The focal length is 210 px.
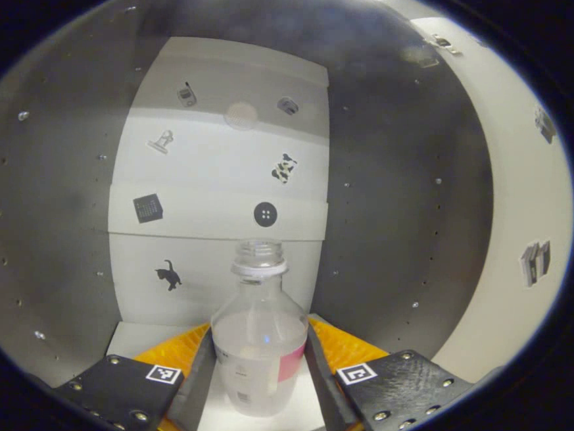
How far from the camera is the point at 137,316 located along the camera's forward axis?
0.781 feet

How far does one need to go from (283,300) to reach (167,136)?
0.983 feet

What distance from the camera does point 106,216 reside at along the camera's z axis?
211 millimetres

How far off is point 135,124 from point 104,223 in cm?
18.0

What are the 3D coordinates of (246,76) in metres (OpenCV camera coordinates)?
(-0.065, -0.306, 0.316)

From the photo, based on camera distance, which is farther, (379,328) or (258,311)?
(379,328)

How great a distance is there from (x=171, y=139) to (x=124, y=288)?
27.3 centimetres

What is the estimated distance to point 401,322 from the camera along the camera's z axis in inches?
8.34

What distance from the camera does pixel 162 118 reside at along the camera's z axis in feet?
0.833

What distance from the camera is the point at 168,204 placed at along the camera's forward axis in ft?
0.863

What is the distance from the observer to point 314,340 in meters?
0.104

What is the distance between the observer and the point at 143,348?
18.1 centimetres

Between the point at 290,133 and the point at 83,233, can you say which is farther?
the point at 290,133

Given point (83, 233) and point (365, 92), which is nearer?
point (83, 233)

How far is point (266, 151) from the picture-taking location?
0.334 m

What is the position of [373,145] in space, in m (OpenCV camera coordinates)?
(0.137, -0.123, 0.292)

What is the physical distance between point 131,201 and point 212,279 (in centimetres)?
18.1

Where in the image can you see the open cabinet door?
(524,193)
